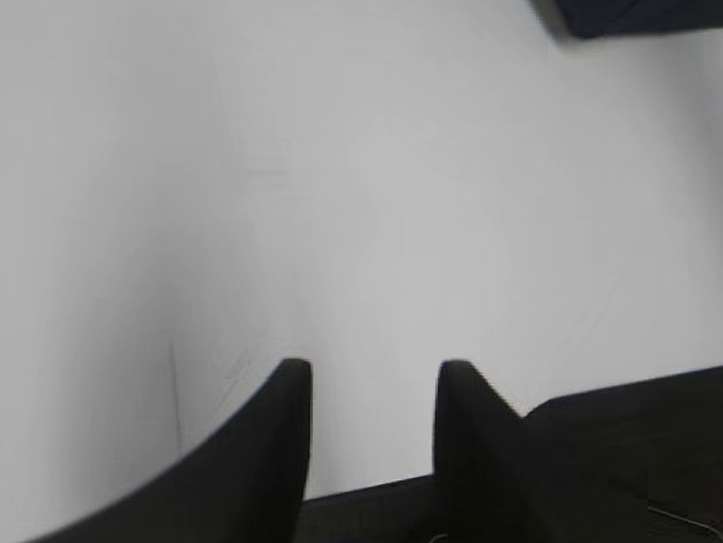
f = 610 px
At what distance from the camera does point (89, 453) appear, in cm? About 34 centimetres.
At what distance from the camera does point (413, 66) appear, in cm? About 42 centimetres.
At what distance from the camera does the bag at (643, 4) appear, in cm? About 37 centimetres.
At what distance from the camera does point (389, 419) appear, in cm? About 34 centimetres.
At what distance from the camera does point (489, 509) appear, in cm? About 8 centimetres.
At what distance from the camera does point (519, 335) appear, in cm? About 36 centimetres.
